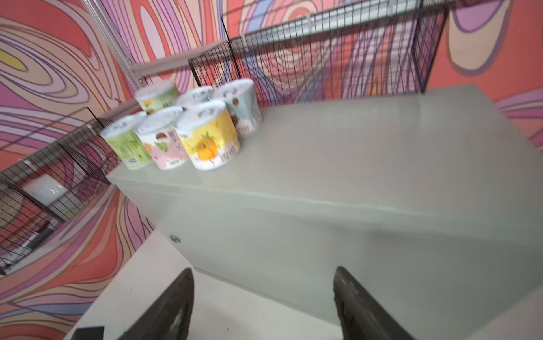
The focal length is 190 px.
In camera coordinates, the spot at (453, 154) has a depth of 17.0 centimeters.
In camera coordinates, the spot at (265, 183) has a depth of 21.2 centimeters.
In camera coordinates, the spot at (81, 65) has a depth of 56.0 centimeters.
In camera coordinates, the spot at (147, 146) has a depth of 27.8 centimeters.
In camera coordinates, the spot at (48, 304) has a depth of 53.7 centimeters.
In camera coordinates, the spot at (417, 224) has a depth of 14.8 centimeters.
